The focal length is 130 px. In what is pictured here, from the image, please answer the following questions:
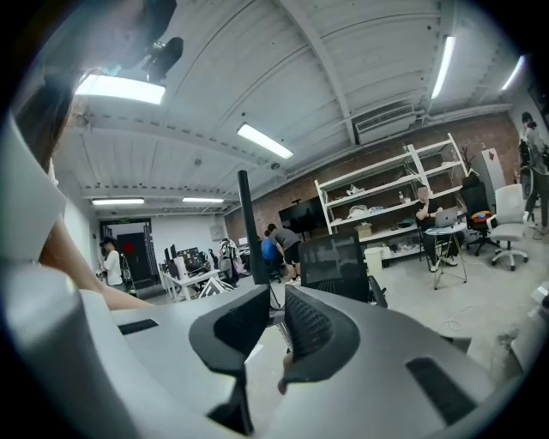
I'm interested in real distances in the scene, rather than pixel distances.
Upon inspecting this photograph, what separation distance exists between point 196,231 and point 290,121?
536.8cm

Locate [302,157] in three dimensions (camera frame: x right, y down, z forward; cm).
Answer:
(65.8, -182.2, 330.1)

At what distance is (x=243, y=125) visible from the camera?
148.5 cm

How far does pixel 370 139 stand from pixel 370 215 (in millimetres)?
1863

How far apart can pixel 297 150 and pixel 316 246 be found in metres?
2.781

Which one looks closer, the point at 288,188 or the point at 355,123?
the point at 355,123

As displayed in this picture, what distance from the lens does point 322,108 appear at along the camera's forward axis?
69.73 inches

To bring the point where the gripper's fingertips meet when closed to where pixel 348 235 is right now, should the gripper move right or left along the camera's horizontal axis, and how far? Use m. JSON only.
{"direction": "right", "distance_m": 0.548}

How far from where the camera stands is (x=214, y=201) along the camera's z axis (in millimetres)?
3999

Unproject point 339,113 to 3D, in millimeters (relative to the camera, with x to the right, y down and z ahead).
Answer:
(1162, -2109, 1910)

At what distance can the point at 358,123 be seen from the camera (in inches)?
77.00

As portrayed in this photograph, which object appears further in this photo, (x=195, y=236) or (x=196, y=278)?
(x=195, y=236)

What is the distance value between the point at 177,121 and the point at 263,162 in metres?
2.083

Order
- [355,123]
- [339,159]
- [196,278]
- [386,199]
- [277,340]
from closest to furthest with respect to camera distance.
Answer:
1. [277,340]
2. [196,278]
3. [355,123]
4. [386,199]
5. [339,159]

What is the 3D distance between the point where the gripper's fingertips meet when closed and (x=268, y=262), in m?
3.059

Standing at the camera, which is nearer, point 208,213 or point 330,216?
point 330,216

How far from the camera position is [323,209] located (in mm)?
2666

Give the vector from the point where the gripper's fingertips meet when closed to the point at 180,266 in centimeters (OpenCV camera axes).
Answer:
(-139.0, 55.3, 145.4)

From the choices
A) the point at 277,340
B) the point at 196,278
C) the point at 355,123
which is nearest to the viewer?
the point at 277,340

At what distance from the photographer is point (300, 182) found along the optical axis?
3.727 metres

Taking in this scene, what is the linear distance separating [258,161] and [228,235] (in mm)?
4193

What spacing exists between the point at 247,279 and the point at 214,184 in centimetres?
311.2

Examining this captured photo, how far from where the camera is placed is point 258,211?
4767mm

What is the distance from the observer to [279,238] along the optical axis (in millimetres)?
2660

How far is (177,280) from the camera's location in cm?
157.2

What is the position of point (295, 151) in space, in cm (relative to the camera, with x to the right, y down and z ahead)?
(42.8, -180.8, 298.1)

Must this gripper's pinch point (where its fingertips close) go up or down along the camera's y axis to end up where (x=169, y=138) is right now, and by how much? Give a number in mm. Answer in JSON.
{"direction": "up", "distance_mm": 1331}
